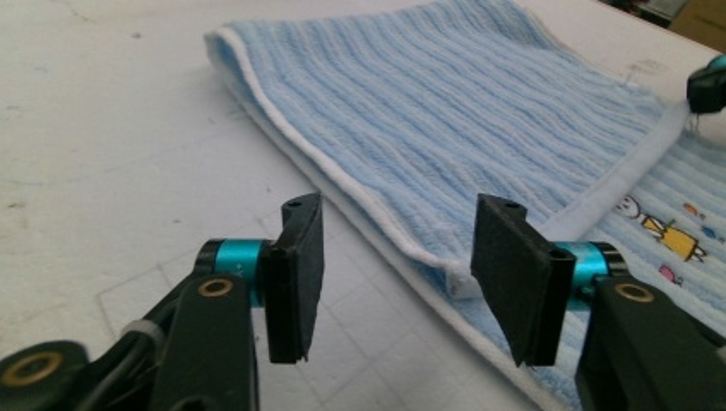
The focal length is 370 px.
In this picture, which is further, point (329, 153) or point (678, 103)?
point (678, 103)

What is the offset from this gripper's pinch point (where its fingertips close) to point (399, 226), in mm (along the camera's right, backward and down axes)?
(6, -46, 2)

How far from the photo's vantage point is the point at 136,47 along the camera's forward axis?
224mm

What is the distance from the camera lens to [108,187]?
0.151 meters

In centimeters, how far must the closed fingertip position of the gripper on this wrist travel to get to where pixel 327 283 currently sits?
4.0

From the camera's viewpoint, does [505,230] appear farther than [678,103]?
No

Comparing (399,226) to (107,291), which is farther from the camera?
(399,226)

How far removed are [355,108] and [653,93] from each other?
0.826 feet

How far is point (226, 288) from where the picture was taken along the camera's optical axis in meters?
0.066

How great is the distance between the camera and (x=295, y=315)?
0.073 m

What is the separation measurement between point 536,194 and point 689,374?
0.495ft

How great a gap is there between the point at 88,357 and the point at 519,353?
0.255 ft

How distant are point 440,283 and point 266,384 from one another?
7.0 centimetres

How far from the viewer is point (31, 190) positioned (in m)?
0.144

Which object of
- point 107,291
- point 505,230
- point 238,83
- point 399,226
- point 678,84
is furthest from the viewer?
point 678,84

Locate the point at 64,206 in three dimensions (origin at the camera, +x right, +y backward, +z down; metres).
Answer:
(-0.115, -0.141, 0.000)

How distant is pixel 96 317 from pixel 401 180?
132 millimetres

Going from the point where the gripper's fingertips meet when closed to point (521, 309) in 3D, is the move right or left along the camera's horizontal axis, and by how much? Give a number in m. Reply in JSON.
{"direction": "right", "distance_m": 0.024}

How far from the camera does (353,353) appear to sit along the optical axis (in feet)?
0.401

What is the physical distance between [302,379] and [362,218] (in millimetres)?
70

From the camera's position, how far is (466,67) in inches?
10.98

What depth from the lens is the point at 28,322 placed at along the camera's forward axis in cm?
11.2

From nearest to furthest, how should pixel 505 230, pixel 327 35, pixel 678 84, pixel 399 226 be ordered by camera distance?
pixel 505 230 < pixel 399 226 < pixel 327 35 < pixel 678 84

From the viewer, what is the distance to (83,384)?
5.0 centimetres

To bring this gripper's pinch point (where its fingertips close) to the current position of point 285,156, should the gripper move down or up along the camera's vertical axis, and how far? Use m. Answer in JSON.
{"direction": "up", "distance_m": 0.031}

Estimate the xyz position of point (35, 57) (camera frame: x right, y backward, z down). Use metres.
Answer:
(-0.178, -0.201, -0.081)

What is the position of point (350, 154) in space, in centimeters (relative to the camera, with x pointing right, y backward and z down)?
(-0.7, -18.9, -2.6)
